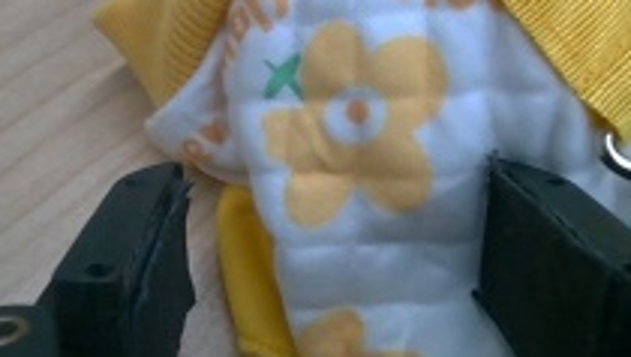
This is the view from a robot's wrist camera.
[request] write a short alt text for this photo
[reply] a quilted white fabric item with a flower print sits between two dark gripper jaws.
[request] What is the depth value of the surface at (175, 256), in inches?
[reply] 3.6
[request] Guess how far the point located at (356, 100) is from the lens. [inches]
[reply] 4.0
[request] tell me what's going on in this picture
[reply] a close-up view shows soft, quilted white fabric with yellow-orange flowers and yellow trim between two dark gripper jaws. there's a pale wood-look surface on the left, and a bit of shiny metal shows at the right edge.
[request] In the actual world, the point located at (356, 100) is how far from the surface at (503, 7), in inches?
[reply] 1.0
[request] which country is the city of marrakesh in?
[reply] morocco
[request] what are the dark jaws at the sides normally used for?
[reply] they're used for gripping and holding objects so they can be picked up or moved.
